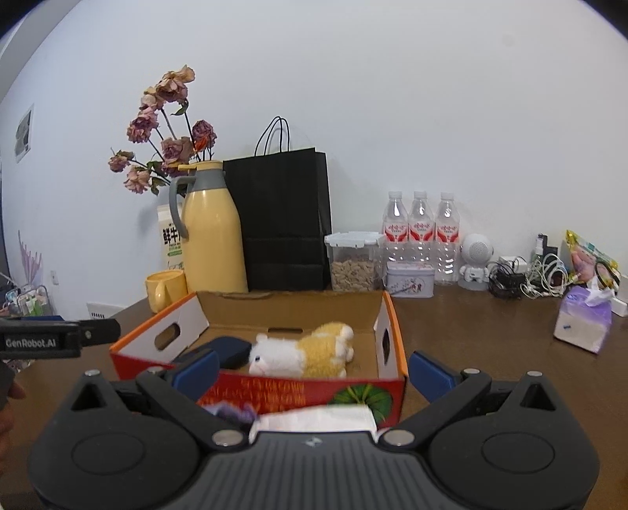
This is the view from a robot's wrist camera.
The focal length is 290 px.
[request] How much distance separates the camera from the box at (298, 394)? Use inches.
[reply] around 9.6 in
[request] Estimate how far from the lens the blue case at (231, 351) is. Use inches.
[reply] around 14.6 in
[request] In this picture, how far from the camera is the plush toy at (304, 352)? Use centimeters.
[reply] around 31.5 cm
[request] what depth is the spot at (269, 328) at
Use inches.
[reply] around 19.2 in
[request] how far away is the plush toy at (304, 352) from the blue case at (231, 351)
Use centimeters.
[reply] around 11.5 cm
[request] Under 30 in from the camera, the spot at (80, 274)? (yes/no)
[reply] no
